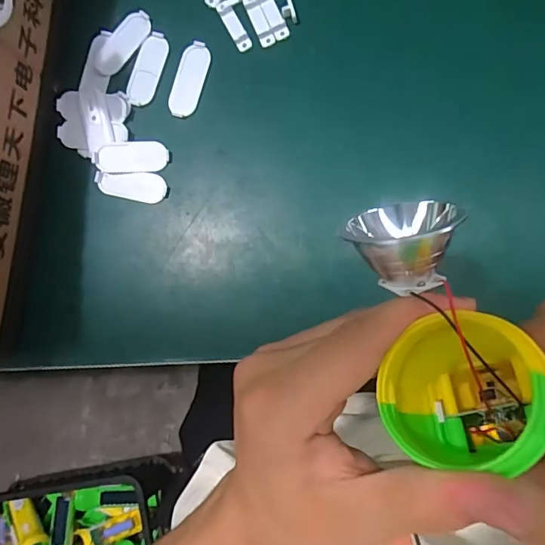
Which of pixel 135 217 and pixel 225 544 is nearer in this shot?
pixel 225 544

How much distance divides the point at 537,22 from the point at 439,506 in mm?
305

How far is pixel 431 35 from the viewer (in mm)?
313

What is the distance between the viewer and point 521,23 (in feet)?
0.98

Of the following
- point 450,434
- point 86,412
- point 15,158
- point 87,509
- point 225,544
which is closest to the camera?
point 450,434

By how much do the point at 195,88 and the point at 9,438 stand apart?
116.6 cm

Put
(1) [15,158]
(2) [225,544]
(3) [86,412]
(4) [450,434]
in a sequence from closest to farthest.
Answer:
(4) [450,434], (2) [225,544], (1) [15,158], (3) [86,412]

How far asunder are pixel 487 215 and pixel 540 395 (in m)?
0.19

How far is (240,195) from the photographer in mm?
307

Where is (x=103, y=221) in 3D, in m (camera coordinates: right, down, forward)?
(-0.116, -0.035, 0.321)

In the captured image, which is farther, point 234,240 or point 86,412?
point 86,412

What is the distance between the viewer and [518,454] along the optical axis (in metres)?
0.13

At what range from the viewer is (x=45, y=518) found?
94.6cm

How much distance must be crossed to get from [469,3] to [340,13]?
3.33 inches

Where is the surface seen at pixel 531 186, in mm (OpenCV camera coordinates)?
(159, -53, 287)

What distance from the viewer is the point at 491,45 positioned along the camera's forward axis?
0.999ft

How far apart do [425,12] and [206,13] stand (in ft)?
0.48

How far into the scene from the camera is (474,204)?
0.30 m

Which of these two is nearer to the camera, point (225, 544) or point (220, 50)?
point (225, 544)

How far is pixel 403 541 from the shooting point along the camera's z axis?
0.829 feet

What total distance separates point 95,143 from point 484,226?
0.26 metres

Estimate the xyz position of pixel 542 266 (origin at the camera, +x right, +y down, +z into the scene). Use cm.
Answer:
(16.0, -0.4, 27.7)

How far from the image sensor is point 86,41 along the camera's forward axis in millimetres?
326
